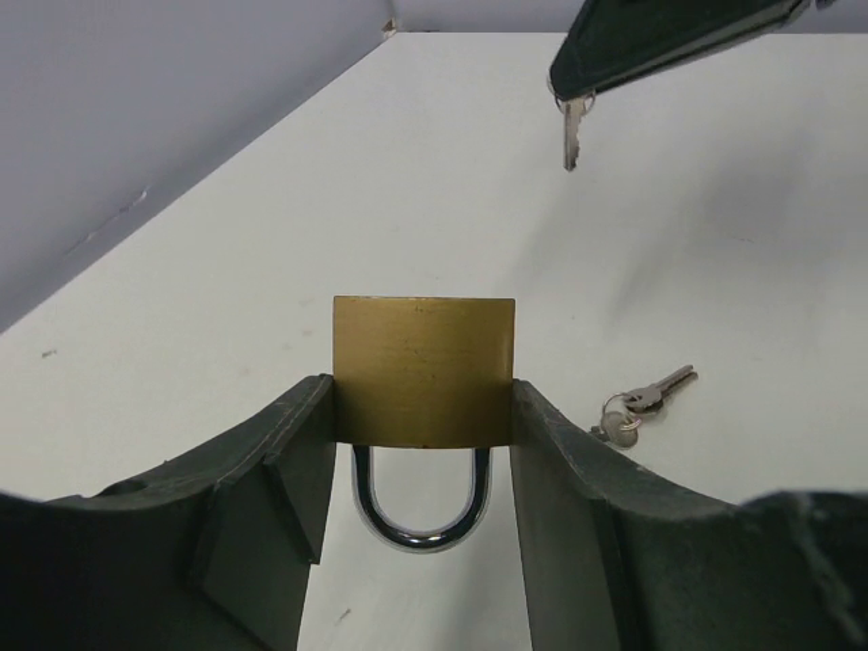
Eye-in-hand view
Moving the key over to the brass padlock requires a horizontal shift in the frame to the left.
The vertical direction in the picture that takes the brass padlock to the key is up.
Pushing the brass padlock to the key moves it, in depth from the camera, farther
